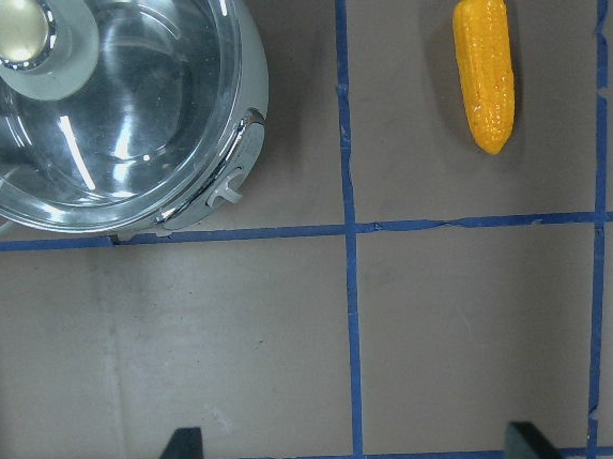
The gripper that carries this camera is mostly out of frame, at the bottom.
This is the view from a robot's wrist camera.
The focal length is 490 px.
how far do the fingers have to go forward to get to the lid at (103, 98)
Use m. 0.252 meters
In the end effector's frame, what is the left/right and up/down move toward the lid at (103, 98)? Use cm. Left 18.2 centimeters, up 16.2 centimeters
